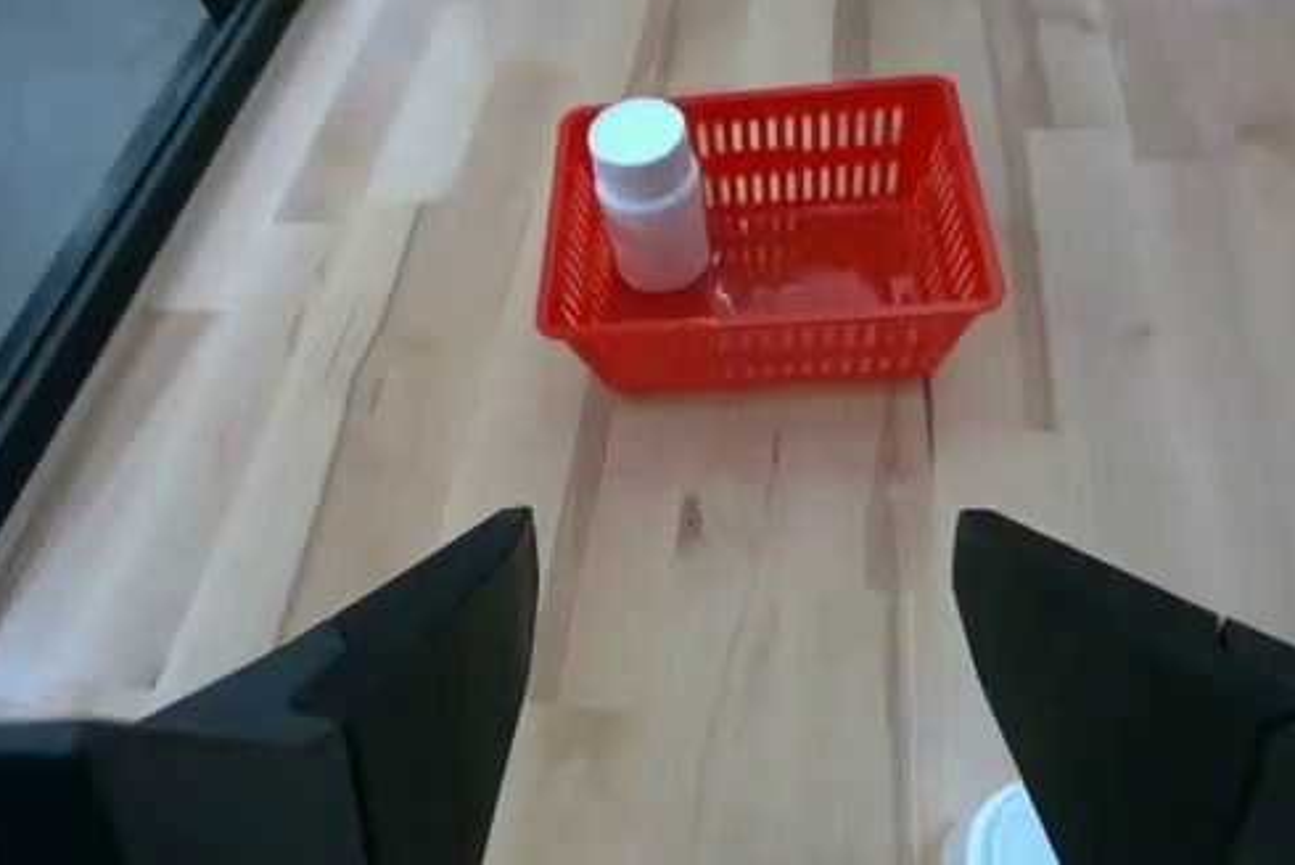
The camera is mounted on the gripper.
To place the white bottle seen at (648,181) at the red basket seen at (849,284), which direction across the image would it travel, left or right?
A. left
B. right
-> B
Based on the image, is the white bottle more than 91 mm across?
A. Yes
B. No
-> B
